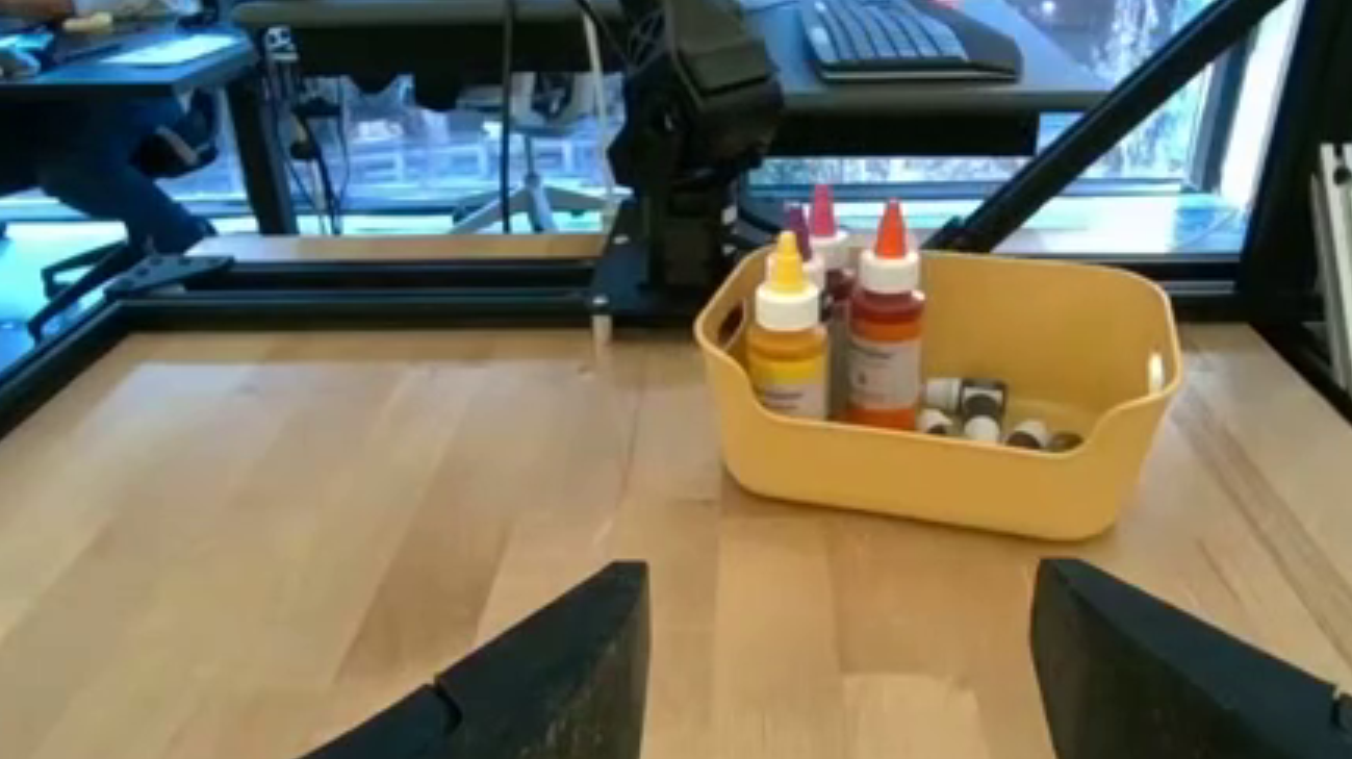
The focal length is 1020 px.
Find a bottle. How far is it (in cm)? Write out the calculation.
Location: (788, 338)
Endpoints: (786, 232), (786, 413)
Size in the image = 413 - 232 = 181 px
Real size ~ 7.9 cm
Distance = focal length * real size / size in the image = 1020 * 7.9 / 181 = 44.5 cm
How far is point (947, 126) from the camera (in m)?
0.916
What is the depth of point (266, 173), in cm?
206.9
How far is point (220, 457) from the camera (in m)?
0.514
